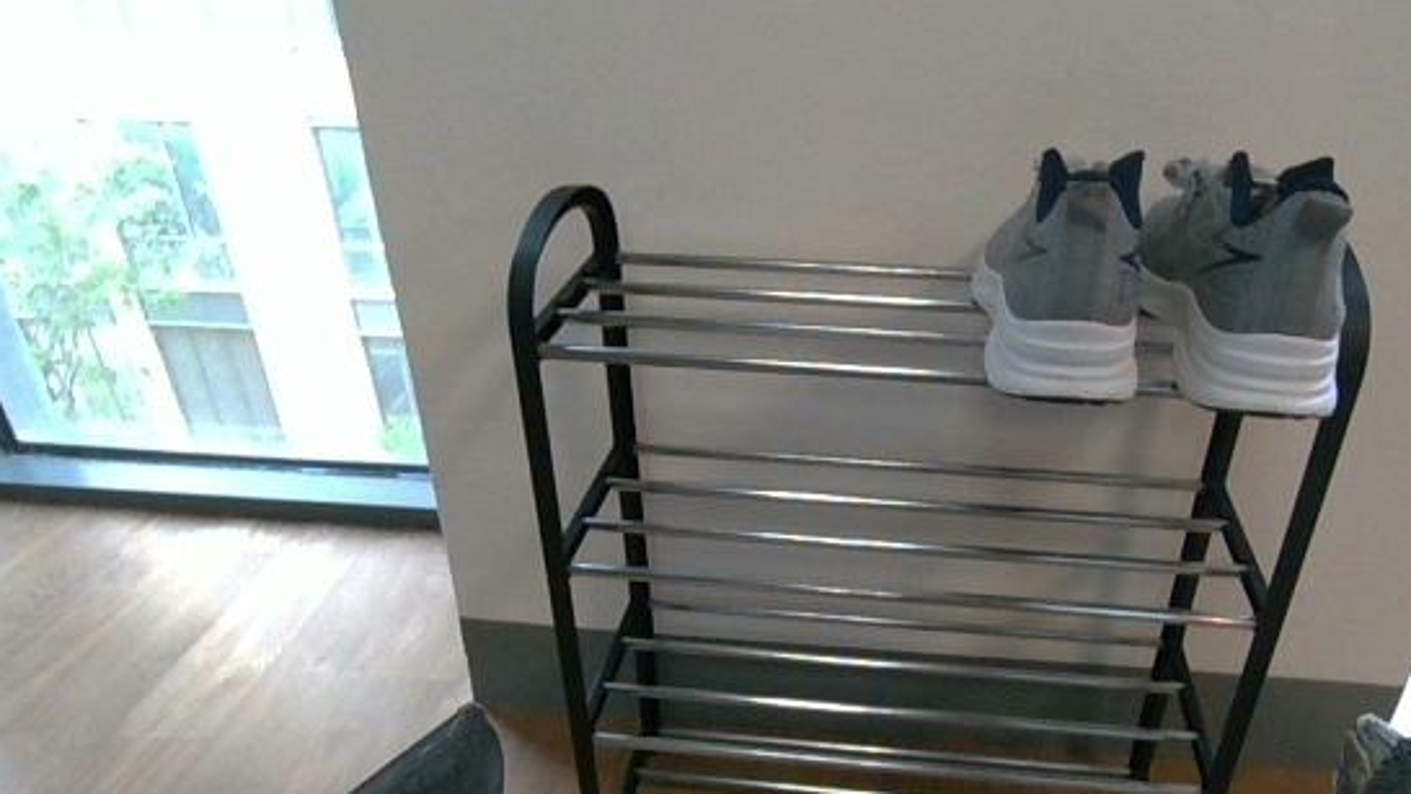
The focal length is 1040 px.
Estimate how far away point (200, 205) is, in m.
1.417
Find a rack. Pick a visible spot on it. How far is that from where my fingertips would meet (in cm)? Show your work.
Where the fingertips would meet: pixel (908, 744), depth: about 10.2 cm
Rack: pixel (810, 730), depth: about 101.6 cm
Ahead = object depth - fingertip depth = 101.6 - 10.2 = 91.4 cm
Right of the fingertips: about -1.7 cm
Down from the fingertips: about 17.9 cm
Distance = sqrt(ahead^2 + right^2 + down^2) = sqrt(91.4^2 + (-1.7)^2 + 17.9^2) = 93.2 cm
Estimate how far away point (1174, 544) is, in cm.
87.6
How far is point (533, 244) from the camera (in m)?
0.588
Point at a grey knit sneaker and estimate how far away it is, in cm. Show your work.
Location: (1058, 280)
Opposite edges: (1052, 396), (1059, 156)
Size in the image = sqrt((1059 - 1052)^2 + (396 - 156)^2) = 240 px
Physical size: about 13.1 cm
Depth = focal length * physical size / size in the image = 1040 * 13.1 / 240 = 56.8 cm
